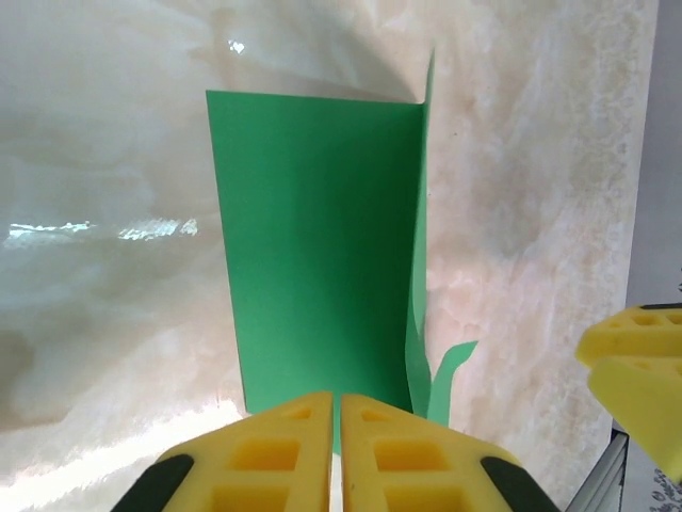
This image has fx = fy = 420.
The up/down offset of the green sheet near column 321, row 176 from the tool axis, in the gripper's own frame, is 34 mm up.
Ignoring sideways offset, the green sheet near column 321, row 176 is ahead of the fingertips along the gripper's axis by 74 mm.
